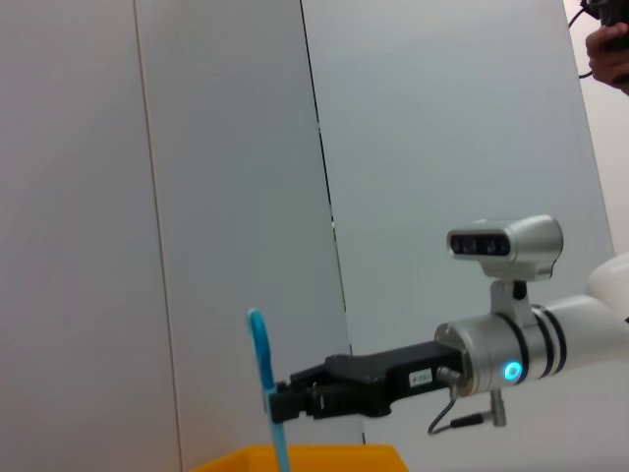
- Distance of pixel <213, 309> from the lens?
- Pixel <213, 309> sits about 71.3 centimetres away.
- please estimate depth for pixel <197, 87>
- It's 76.1 centimetres away.
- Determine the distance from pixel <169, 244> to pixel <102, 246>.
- approx 9.4 centimetres
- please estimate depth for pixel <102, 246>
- I'd say 58.3 centimetres.
